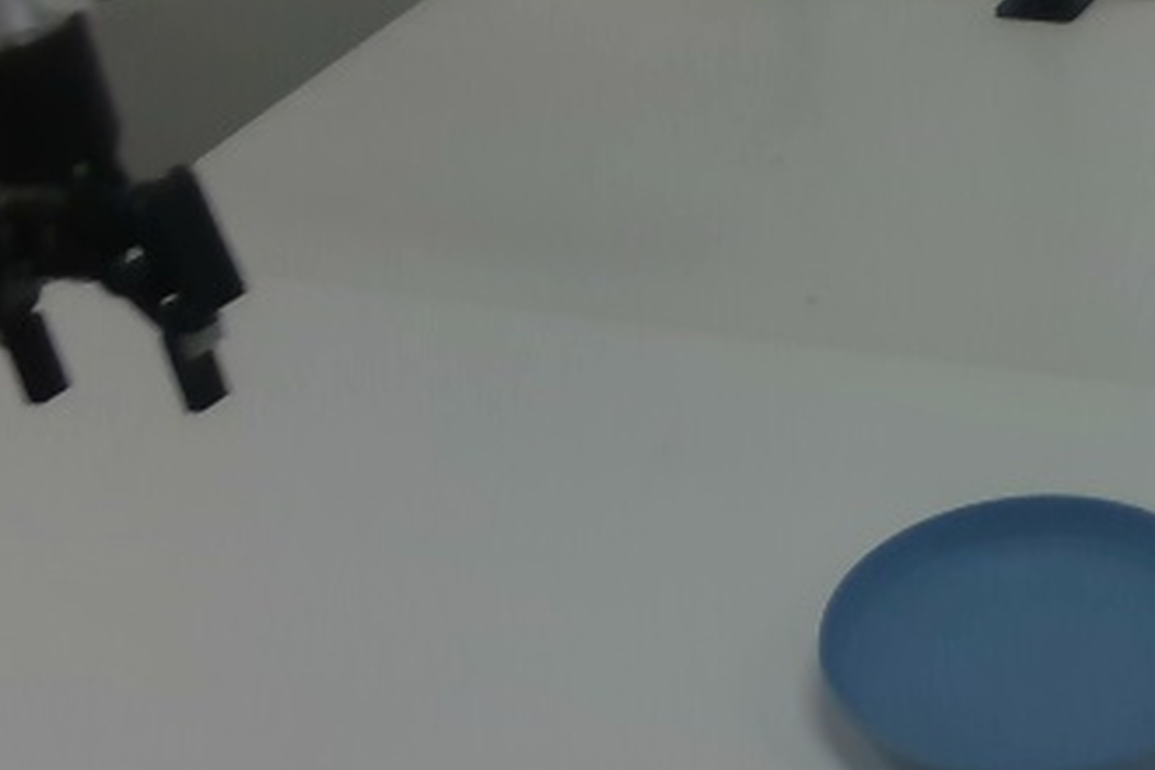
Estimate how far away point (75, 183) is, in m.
0.857
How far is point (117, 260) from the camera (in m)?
0.883
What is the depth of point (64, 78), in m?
0.842
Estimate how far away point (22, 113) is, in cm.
83.3
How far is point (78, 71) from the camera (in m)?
0.848
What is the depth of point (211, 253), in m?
0.870
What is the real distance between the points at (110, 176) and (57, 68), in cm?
4.8
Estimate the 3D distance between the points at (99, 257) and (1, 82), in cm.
8.0
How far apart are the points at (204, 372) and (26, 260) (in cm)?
9.0
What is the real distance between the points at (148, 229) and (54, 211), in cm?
5.0
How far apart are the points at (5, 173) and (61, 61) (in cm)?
4.9
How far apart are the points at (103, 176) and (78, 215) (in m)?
0.020
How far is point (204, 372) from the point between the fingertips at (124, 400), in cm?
6.0
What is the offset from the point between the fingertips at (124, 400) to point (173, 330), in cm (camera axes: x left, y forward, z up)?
-3.7, -5.1, 2.8
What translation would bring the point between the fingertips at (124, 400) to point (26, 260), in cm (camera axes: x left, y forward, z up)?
3.0, -3.3, 5.8
